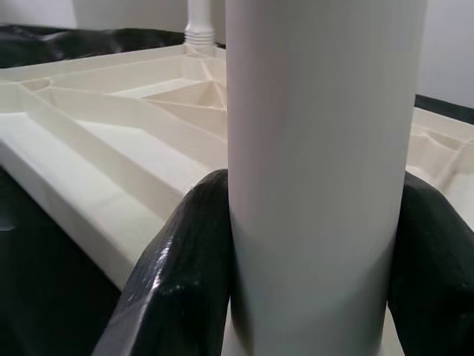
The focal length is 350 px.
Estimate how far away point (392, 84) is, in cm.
5.9
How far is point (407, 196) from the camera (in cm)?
7.1
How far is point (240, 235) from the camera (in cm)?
6.8
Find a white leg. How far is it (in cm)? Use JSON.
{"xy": [325, 15], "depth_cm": 5.4}
